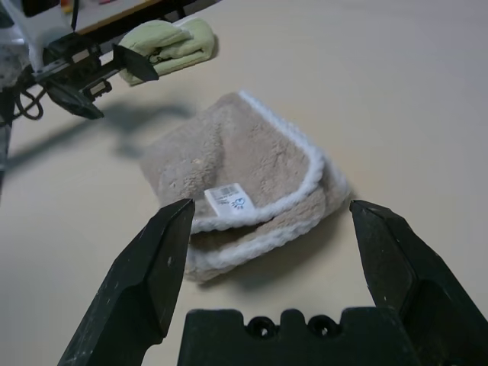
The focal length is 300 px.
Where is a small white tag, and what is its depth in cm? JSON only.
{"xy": [227, 200], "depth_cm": 21.1}
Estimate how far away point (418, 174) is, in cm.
23.1
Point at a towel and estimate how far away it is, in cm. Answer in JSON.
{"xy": [238, 142], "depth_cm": 24.8}
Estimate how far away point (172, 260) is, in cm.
9.8
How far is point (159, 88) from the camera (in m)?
0.462
